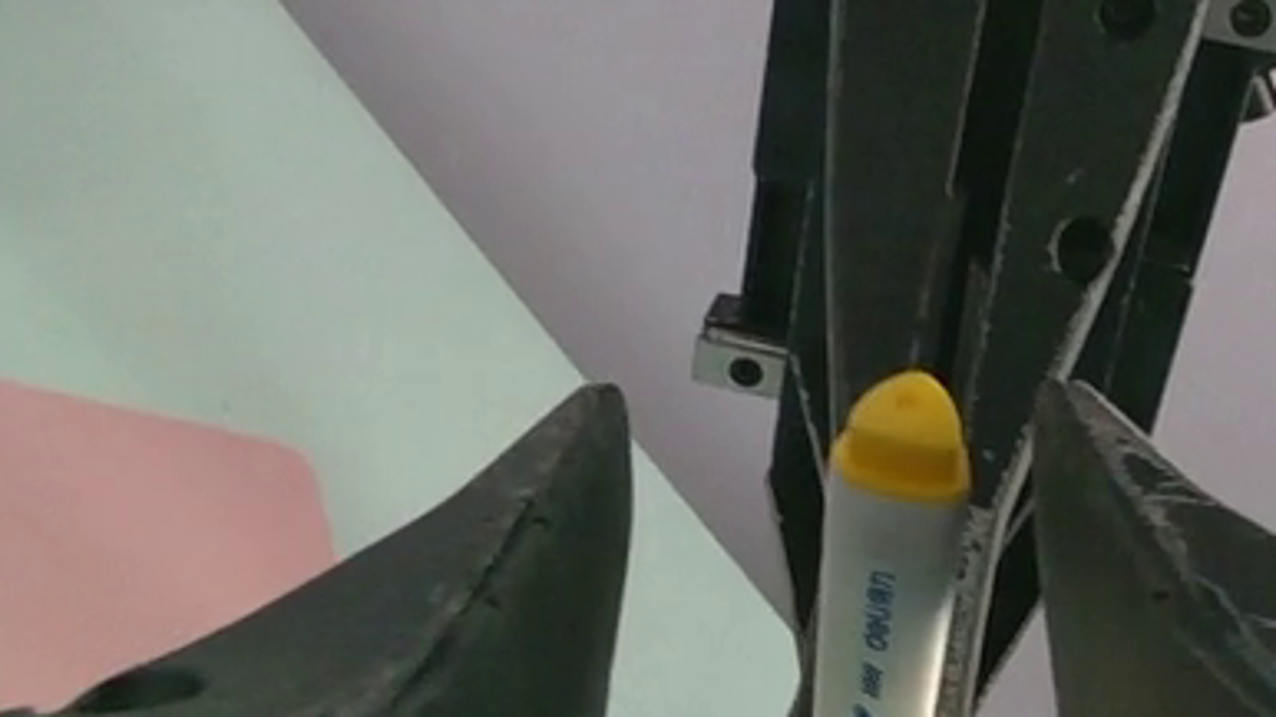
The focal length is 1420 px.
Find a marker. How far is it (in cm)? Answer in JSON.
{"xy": [897, 477], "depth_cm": 13.4}
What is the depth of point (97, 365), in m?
0.465
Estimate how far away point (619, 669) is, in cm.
59.3
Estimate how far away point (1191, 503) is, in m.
0.106
